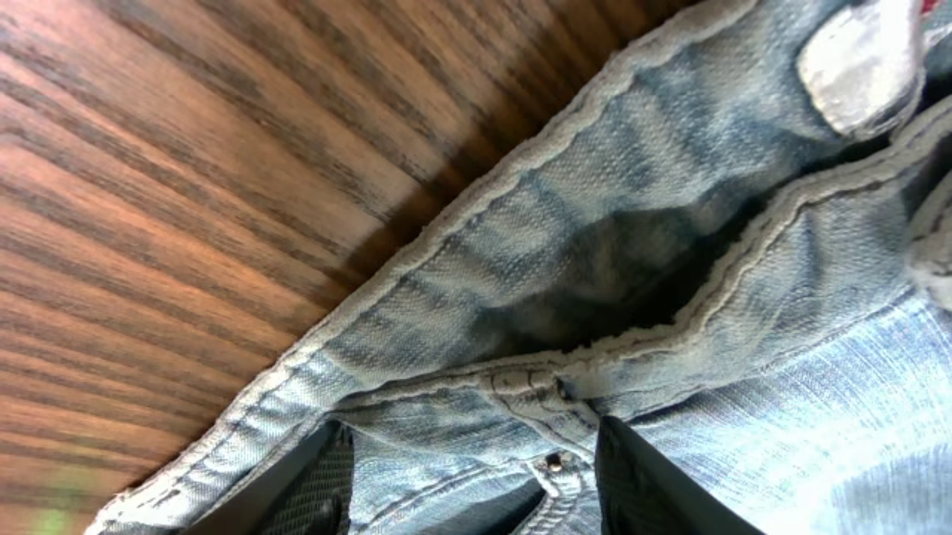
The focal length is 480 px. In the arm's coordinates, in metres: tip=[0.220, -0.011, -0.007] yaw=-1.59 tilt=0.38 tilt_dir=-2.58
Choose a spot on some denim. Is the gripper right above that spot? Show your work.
Denim: at (670, 251)
Spot straight below the gripper: (469, 427)
Offset right in the picture ≈ 0.034 m
Offset up in the picture ≈ 0.038 m
Picture right, in the arm's axes = (cos(yaw), sin(yaw)) = (cos(-1.59), sin(-1.59)) = (-0.019, -1.000)
Picture up, in the arm's axes = (-sin(yaw), cos(yaw)) = (1.000, -0.019)
Move = offset right × picture right + offset up × picture up = 0.034 × (-0.019, -1.000) + 0.038 × (1.000, -0.019) = (0.037, -0.035) m
Target = tip + move = (0.220, -0.011) + (0.037, -0.035) = (0.257, -0.046) m
Distance to move = √(0.037² + (-0.035)²) = 0.051 m
Lined up (within 0.02 m)? 0.051 ≥ 0.02, so no
